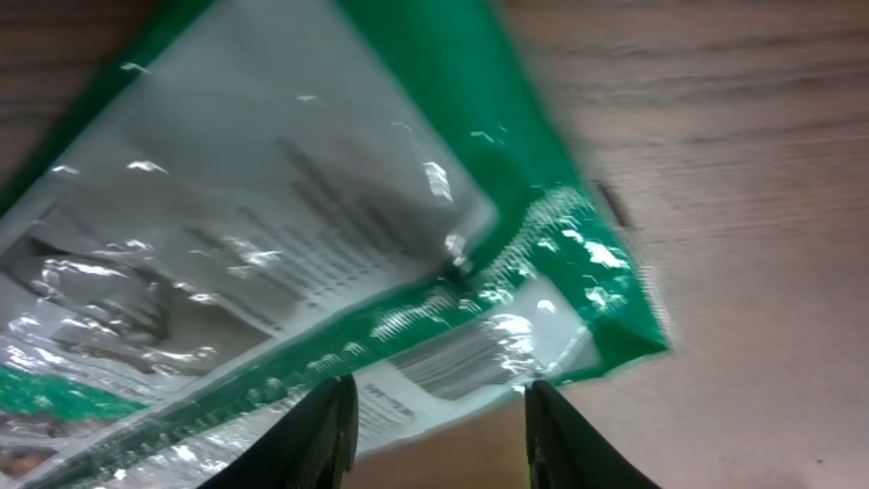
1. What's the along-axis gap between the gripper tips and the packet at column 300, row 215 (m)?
Estimated 0.018 m.
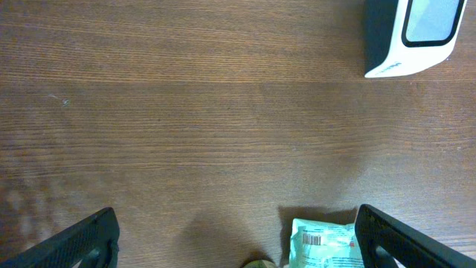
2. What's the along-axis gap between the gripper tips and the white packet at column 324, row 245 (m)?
Estimated 0.142 m.
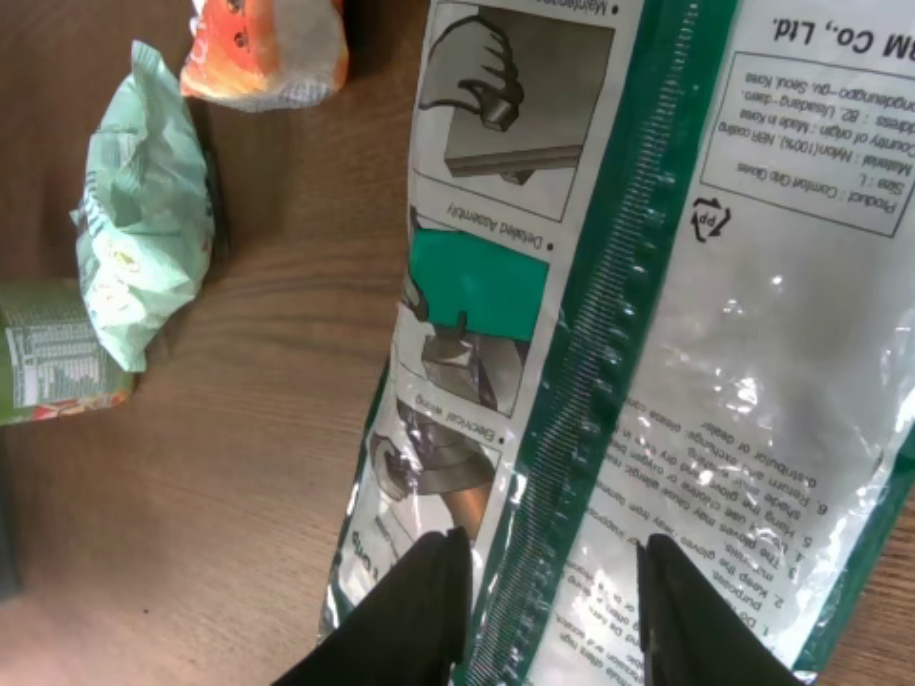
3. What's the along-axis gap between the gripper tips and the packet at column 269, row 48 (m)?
Estimated 0.101 m.
